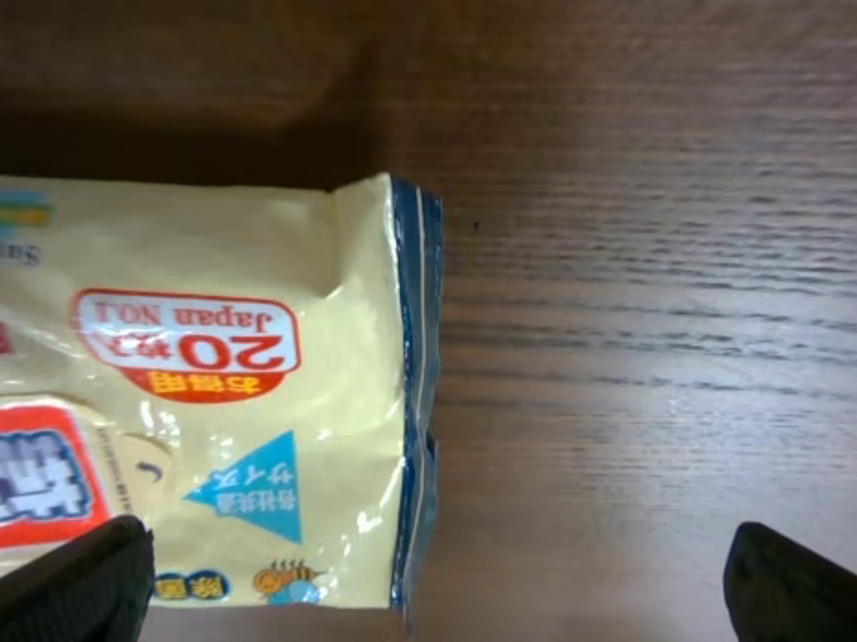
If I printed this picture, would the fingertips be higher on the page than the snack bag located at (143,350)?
no
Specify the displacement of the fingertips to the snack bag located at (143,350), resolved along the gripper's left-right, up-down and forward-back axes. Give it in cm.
5.3 to the left; 2.3 up; 2.5 forward
